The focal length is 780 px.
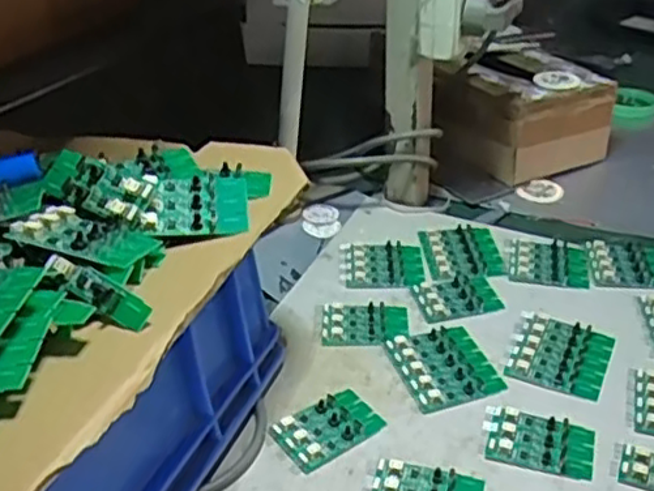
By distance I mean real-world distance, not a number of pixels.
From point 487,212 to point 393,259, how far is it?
0.435 ft

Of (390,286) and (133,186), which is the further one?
(390,286)

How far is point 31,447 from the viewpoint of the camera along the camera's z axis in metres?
0.298

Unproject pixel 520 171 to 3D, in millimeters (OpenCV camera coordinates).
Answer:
(185, -71, 745)

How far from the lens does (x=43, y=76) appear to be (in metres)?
1.122

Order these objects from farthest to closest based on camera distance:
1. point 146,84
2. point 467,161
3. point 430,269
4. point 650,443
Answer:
point 146,84, point 467,161, point 430,269, point 650,443

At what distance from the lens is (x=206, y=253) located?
1.339 feet

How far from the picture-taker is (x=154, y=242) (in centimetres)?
40.7

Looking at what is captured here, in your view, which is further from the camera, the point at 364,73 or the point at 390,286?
the point at 364,73

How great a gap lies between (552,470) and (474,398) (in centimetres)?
6.8

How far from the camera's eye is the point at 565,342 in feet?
1.790

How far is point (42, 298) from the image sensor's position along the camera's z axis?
0.356 metres

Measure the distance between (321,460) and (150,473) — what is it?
0.102 m

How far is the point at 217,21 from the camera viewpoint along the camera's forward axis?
4.304 feet

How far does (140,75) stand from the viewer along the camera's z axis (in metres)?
1.364

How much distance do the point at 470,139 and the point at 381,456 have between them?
15.77 inches

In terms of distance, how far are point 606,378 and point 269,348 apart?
8.93 inches

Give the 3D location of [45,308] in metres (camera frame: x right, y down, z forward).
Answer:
(-0.123, 0.028, 0.347)

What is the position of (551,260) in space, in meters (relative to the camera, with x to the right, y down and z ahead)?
(0.183, 0.012, 0.631)

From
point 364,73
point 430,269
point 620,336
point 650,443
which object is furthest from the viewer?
point 364,73

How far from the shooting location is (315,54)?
1060mm

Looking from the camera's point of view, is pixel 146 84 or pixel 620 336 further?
pixel 146 84

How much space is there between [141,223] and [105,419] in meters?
0.131
